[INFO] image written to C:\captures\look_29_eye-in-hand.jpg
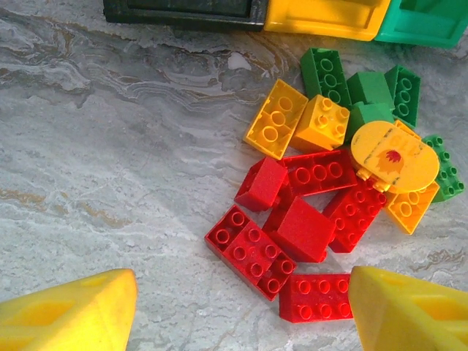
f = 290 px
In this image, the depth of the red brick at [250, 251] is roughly 19.6 cm.
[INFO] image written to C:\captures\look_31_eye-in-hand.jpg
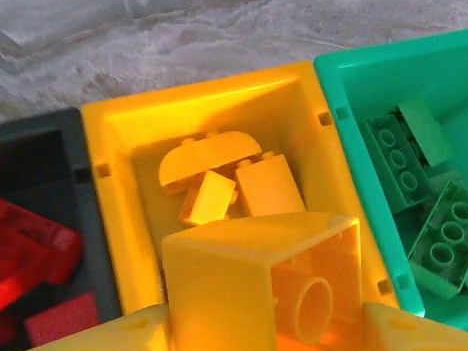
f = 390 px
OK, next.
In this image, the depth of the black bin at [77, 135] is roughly 19.0 cm.
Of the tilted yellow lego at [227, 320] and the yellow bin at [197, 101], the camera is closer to the tilted yellow lego.
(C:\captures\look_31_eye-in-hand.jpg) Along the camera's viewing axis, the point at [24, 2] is 29.0 cm out.
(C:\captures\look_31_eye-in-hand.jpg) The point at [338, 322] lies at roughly 8.9 cm from the camera.
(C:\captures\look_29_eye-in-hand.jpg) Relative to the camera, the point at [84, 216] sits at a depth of 18.5 cm.
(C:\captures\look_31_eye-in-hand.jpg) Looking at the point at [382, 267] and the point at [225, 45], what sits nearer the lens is the point at [382, 267].
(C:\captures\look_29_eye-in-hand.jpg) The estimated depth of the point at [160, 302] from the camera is 18.7 cm.
